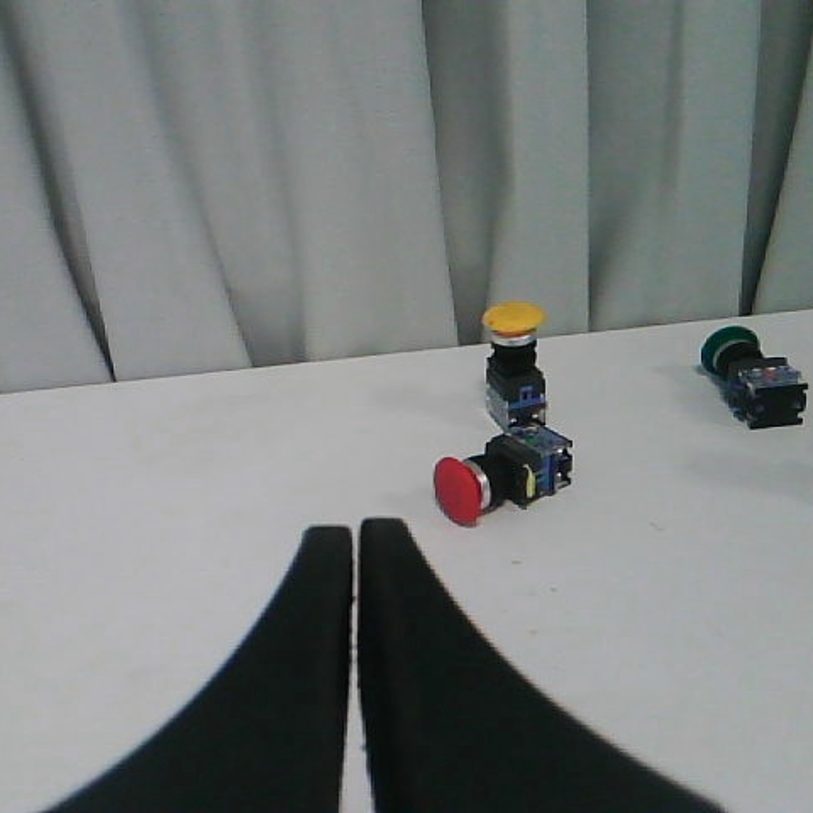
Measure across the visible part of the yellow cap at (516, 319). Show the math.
Real span ≈ 3.8 cm
Endpoints: (483, 319), (544, 319)
Span in the image = 544 - 483 = 61 px
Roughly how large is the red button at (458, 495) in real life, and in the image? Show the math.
Real span ≈ 3.6 cm
Endpoints: (458, 459), (458, 522)
Span in the image = 522 - 459 = 63 px
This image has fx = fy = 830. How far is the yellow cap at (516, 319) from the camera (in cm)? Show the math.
Depth = focal length × real span / span in the image = 830 × 3.8 / 61 = 51.7 cm
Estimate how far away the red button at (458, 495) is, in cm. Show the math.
Depth = focal length × real span / span in the image = 830 × 3.6 / 63 = 47.4 cm
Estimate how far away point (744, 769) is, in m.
0.31
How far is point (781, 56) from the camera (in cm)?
57.9
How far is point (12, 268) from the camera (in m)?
0.63
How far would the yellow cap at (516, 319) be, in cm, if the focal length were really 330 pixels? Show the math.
Depth = focal length × real span / span in the image = 330 × 3.8 / 61 = 20.6 cm
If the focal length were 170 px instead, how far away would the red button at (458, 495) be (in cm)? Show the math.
Depth = focal length × real span / span in the image = 170 × 3.6 / 63 = 9.7 cm
